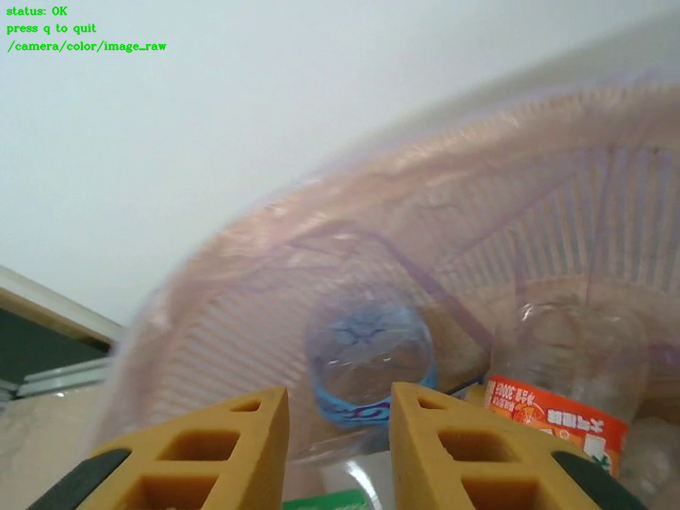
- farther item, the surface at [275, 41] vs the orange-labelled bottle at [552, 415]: The surface at [275, 41]
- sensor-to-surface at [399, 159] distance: 16 cm
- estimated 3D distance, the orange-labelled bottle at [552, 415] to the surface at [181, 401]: 16 cm
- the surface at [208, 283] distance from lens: 19 cm
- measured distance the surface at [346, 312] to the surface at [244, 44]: 23 cm
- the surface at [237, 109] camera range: 37 cm
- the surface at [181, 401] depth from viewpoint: 19 cm
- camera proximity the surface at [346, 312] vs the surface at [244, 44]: The surface at [346, 312]
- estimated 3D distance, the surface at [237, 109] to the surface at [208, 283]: 23 cm
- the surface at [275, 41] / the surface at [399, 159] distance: 21 cm
